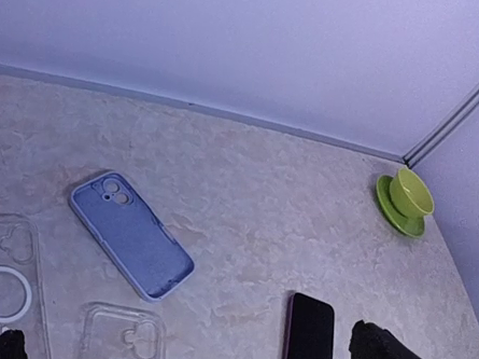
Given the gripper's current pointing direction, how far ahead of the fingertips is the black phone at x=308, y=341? Approximately 207 mm.
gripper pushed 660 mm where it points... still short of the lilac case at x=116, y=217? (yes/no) No.
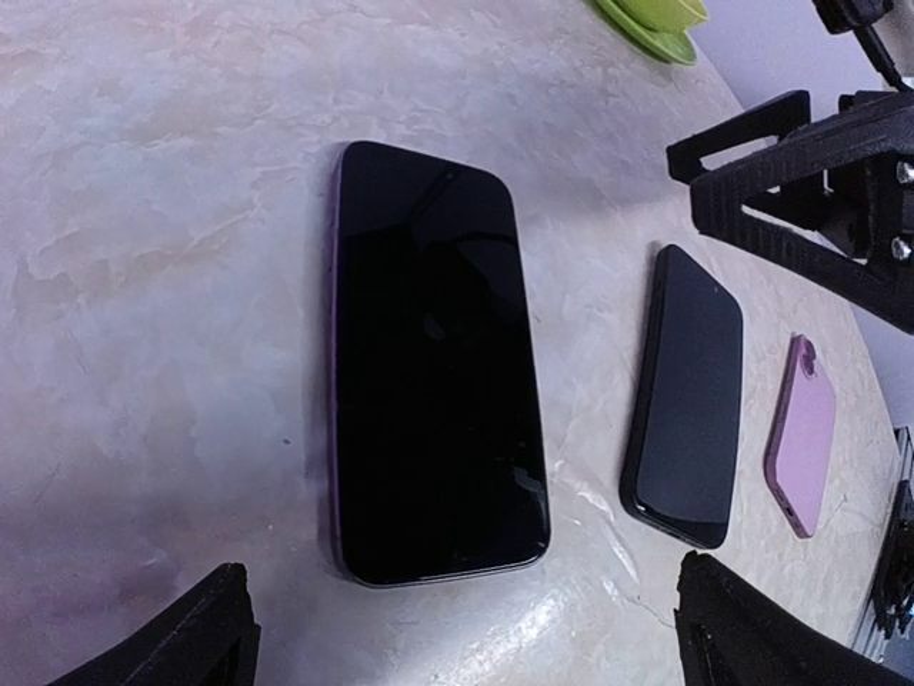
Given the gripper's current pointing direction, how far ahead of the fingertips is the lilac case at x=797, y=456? Approximately 140 mm.
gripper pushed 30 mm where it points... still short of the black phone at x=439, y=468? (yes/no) Yes.
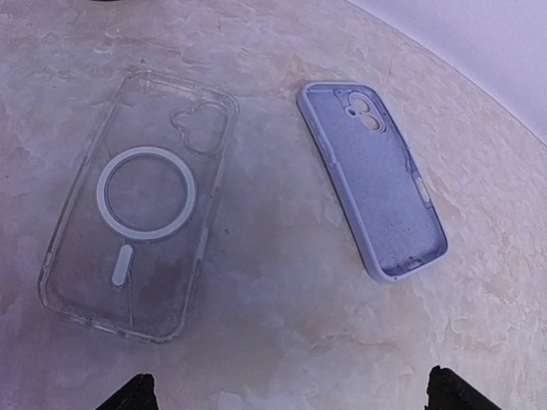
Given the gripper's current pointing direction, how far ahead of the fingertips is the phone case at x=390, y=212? Approximately 149 mm.
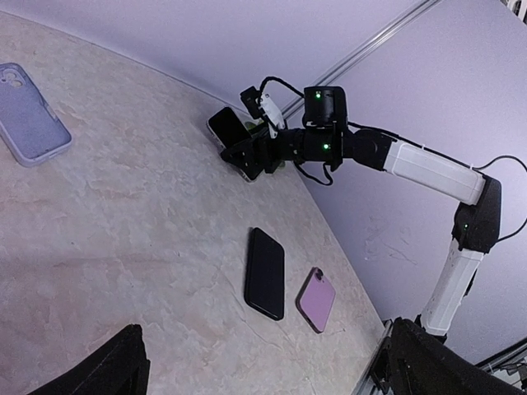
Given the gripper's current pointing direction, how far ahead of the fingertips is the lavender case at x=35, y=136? Approximately 177 mm.
